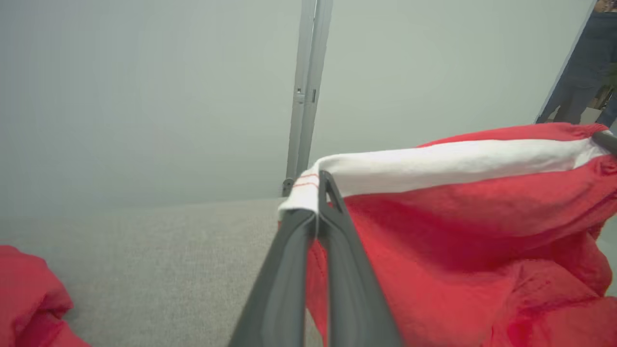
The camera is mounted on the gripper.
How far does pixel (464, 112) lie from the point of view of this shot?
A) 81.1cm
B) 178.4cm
A)
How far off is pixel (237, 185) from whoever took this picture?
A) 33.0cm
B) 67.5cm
B)
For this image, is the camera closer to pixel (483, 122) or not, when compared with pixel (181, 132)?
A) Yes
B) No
B)
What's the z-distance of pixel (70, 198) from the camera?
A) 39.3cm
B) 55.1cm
B)
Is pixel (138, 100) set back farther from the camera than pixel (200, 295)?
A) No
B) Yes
B)
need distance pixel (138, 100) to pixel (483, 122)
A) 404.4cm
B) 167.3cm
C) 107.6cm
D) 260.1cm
C)
